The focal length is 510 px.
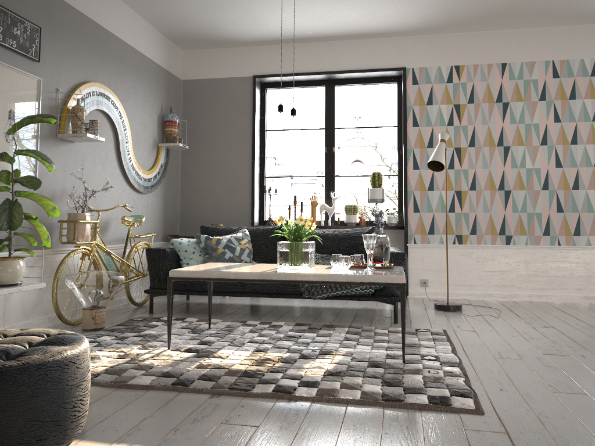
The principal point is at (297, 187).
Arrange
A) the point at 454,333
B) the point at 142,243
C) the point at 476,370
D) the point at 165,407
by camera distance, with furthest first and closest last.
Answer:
the point at 142,243 → the point at 454,333 → the point at 476,370 → the point at 165,407

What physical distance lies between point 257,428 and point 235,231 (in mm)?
3162

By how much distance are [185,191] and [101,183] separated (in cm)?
170

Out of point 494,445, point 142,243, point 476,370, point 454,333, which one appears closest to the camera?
point 494,445

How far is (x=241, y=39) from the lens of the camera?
612 centimetres

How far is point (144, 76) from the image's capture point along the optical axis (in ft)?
18.2

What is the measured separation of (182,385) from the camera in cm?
247

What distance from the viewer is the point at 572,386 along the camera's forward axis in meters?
2.56

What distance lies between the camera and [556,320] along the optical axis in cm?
438

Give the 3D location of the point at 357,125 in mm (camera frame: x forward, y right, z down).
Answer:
(37201, 4310, -4501)

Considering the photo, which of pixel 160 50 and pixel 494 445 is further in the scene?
pixel 160 50

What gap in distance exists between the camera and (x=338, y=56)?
20.1 feet

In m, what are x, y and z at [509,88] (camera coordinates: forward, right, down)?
(5.72, 2.36, -1.11)

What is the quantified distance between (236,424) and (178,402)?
38cm

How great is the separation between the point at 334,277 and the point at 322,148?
34.8 meters

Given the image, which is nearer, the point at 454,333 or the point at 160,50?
the point at 454,333

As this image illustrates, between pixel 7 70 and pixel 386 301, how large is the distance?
3.30 metres

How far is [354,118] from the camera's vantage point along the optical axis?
37279mm

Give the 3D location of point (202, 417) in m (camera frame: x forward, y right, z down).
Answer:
(2.11, -0.39, 0.94)

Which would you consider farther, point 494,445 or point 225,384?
point 225,384

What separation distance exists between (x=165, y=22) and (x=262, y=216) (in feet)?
8.17

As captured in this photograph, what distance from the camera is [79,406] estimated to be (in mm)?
1860

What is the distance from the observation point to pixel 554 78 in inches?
222
